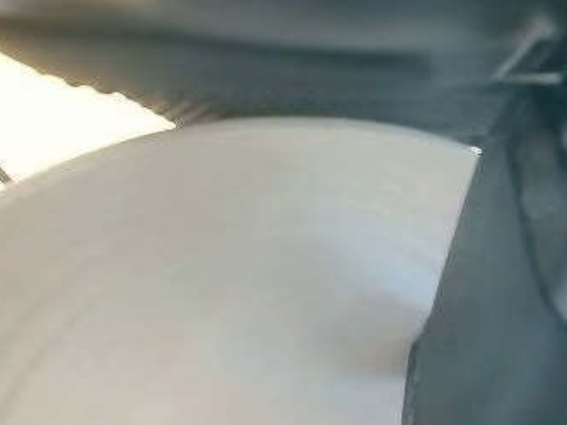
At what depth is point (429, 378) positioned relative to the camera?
0.207ft

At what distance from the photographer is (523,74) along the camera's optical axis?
52 mm

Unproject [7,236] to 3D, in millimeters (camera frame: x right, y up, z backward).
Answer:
(-33, -4, -74)

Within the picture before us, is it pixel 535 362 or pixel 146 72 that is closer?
pixel 535 362

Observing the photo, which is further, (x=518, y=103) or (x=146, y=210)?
(x=146, y=210)

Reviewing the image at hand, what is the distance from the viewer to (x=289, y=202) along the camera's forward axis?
0.075 meters

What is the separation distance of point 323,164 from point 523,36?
2.9 cm

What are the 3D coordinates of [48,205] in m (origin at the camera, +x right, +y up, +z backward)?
(-0.028, 0.000, -0.072)

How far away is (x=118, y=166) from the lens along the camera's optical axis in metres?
0.071

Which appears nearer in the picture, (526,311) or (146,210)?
(526,311)

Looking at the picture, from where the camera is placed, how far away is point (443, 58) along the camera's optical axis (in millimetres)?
55

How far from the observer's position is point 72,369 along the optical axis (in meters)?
0.083

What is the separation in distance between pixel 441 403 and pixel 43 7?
63 millimetres

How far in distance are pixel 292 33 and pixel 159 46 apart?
1.6 cm

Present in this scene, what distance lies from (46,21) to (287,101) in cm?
2.6

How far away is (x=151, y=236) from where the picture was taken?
0.260ft

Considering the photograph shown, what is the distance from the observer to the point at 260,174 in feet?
0.236

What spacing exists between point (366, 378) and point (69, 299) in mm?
46

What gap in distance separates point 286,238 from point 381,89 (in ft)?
0.092

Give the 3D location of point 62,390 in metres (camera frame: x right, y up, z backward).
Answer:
(-0.032, -0.026, -0.082)

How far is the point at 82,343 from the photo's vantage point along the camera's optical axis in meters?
0.083
